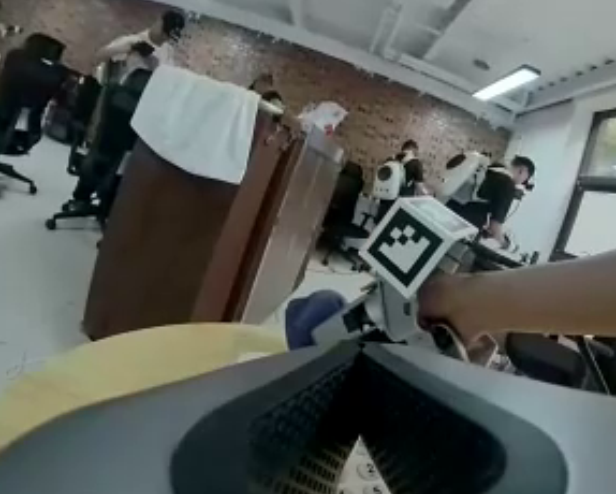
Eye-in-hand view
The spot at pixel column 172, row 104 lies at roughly 0.77 meters from the camera.
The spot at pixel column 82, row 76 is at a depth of 3.86 meters.
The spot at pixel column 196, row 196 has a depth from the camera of 0.84 meters.
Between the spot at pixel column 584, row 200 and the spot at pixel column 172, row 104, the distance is 3.75 meters.
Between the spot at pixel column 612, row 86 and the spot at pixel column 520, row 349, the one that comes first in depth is the spot at pixel column 520, row 349.
